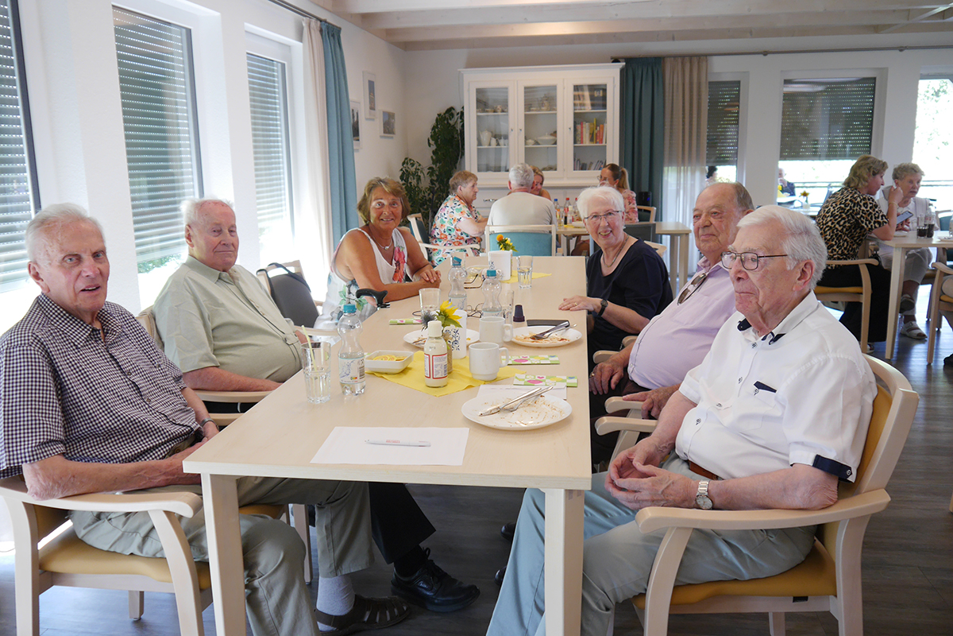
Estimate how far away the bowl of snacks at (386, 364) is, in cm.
185.7
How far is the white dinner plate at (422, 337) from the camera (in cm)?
217.4
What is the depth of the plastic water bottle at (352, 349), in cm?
168.2
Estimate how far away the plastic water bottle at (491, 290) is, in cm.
234.0
